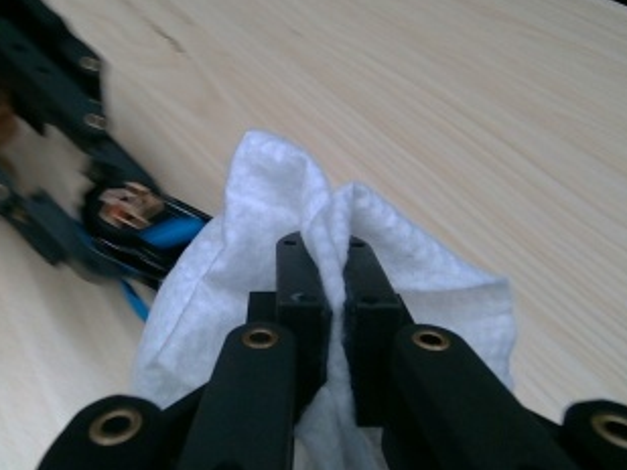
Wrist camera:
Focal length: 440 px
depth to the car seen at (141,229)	0.13 m
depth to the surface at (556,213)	0.23 m
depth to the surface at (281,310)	0.07 m
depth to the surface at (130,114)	0.25 m
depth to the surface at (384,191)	0.23 m
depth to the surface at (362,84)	0.29 m
